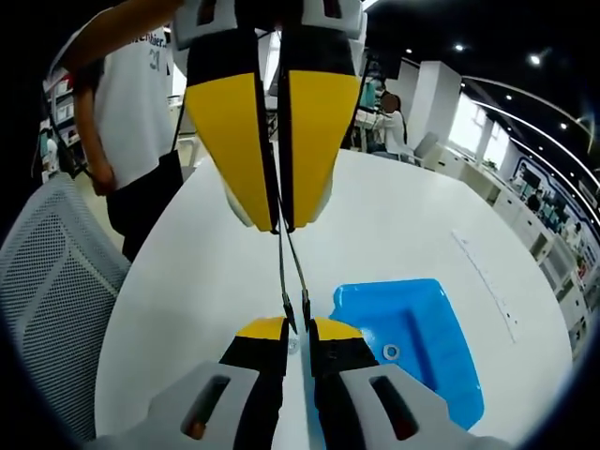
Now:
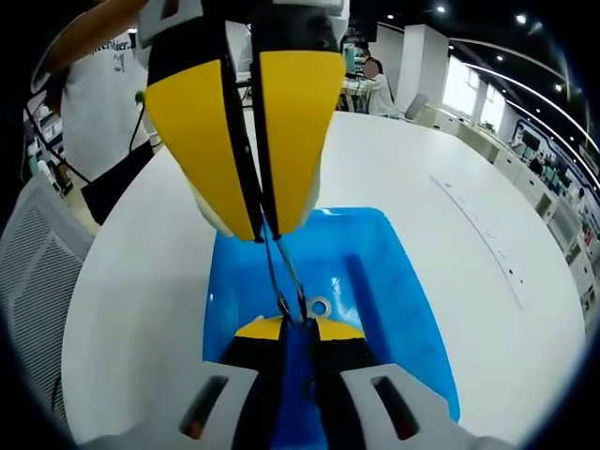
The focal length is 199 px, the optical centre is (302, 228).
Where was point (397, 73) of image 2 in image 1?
[409, 107]
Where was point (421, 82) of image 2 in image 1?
[431, 119]
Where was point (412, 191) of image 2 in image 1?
[440, 250]
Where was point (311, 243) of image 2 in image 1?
[387, 303]
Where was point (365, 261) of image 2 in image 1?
[418, 315]
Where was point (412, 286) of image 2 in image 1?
[457, 334]
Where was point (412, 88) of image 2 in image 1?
[422, 124]
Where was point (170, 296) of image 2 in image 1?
hidden
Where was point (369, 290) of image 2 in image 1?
[421, 336]
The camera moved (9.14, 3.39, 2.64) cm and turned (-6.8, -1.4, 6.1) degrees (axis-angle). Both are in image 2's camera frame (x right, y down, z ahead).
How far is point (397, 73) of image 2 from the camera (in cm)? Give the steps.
Same point in image 1: (409, 107)
Lens distortion: too large to triangulate
Depth by eye ≈ 288.8 cm
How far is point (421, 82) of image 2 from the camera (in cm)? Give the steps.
Same point in image 1: (431, 119)
Lens distortion: too large to triangulate
Depth by eye ≈ 259.4 cm
